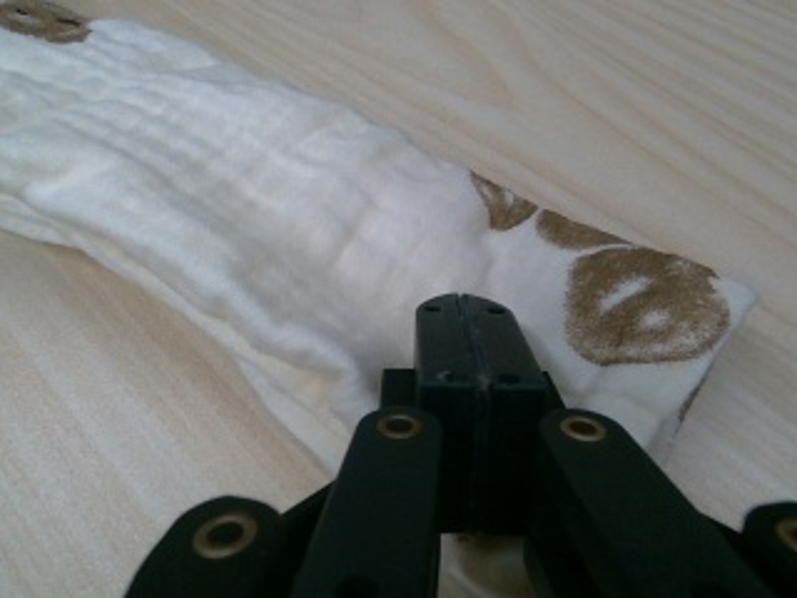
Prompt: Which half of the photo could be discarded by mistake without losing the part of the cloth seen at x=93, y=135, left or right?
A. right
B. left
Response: A. right

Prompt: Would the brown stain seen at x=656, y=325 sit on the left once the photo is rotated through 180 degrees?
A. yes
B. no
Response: A. yes

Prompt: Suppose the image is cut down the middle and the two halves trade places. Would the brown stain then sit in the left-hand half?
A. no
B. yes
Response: B. yes

